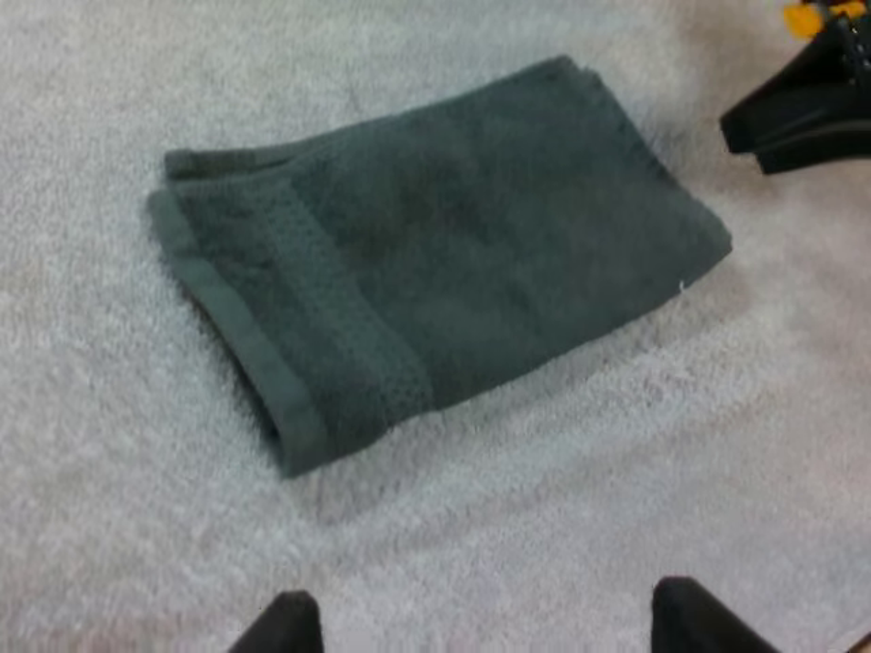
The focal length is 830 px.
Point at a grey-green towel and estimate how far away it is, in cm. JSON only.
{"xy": [388, 265], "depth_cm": 34.1}
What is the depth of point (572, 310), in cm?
37.9
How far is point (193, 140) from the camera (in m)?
0.323
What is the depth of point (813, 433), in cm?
42.8
